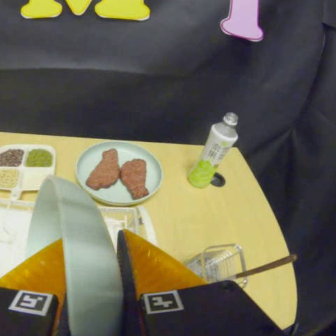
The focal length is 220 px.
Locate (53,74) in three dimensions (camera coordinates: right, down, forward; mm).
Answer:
(-307, -301, 517)

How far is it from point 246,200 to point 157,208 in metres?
0.26

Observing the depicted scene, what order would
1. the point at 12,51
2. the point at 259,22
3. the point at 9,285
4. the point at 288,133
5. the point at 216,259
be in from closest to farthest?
the point at 9,285 < the point at 216,259 < the point at 12,51 < the point at 259,22 < the point at 288,133

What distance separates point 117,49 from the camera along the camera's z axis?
1.707 feet

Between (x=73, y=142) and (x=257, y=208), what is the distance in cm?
54.6

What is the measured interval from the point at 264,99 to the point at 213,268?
69.6 centimetres

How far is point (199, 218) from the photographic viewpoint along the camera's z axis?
488mm

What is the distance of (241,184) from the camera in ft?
2.01

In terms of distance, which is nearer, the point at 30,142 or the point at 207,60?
the point at 30,142

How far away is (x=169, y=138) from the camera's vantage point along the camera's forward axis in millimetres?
800

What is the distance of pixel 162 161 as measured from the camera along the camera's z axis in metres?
0.60

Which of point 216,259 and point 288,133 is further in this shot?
point 288,133

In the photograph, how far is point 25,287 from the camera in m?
0.07

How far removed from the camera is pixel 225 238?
0.47 m

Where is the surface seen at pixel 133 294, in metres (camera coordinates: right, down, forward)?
(-0.009, 0.061, 0.079)

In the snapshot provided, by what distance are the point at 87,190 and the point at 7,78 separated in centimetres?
45.0

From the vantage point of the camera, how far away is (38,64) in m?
0.48
